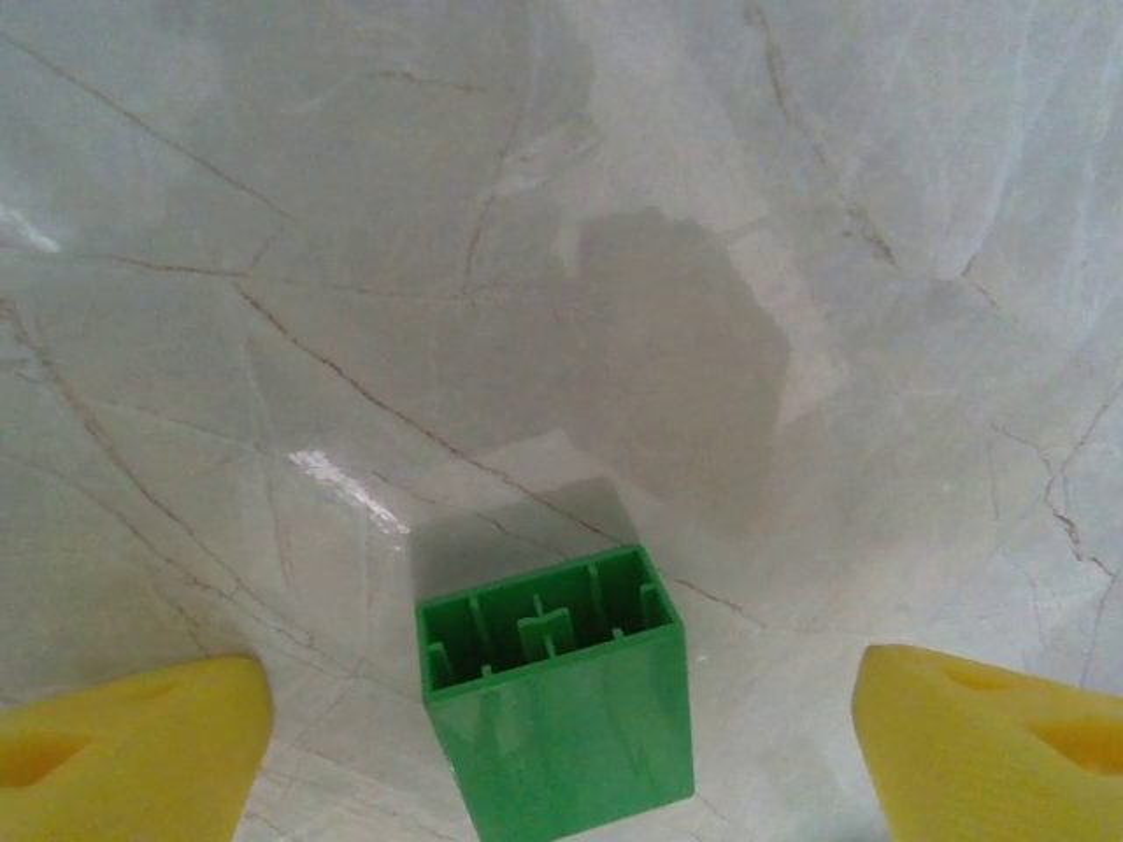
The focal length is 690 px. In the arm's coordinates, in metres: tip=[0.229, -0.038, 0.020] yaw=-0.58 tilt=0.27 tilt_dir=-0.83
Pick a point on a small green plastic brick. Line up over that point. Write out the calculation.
Small green plastic brick: at (555, 711)
Going straight down, the gripper lands at: (557, 683)
Gap right in the picture ≈ -0.002 m
Gap up in the picture ≈ 0.006 m, ignoring height (the point only appears below the landing spot because of the viewpoint)
Picture right, in the arm's axes = (cos(yaw), sin(yaw)) = (cos(-0.58), sin(-0.58)) = (0.836, -0.548)
Picture up, in the arm's axes = (-sin(yaw), cos(yaw)) = (0.548, 0.836)
Move = gap right × picture right + gap up × picture up = -0.002 × (0.836, -0.548) + 0.006 × (0.548, 0.836) = (0.002, 0.006) m
Target = tip + move = (0.229, -0.038) + (0.002, 0.006) = (0.231, -0.032) m
Length of the move = √(0.002² + 0.006²) = 0.006 m
Lined up to begin with (within 0.02 m)? 0.006 < 0.02, so yes
